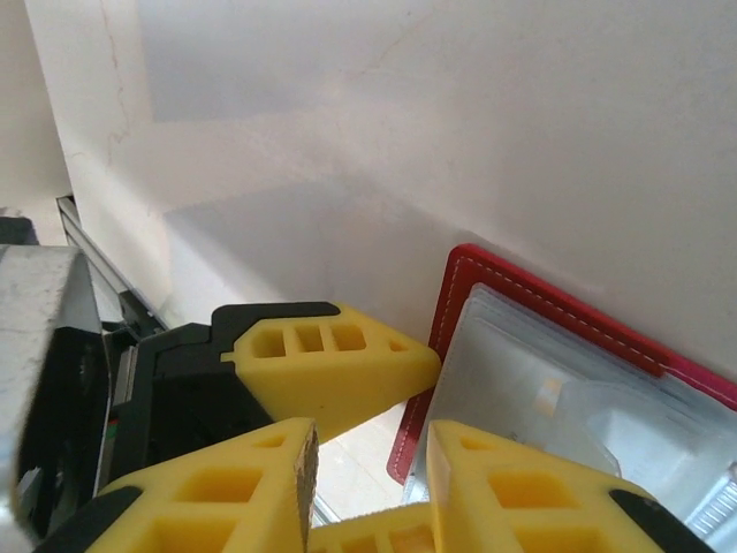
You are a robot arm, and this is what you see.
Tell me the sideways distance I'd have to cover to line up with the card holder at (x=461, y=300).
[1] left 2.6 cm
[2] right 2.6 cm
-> 2
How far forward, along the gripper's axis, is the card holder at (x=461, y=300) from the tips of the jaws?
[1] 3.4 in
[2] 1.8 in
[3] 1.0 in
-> 2
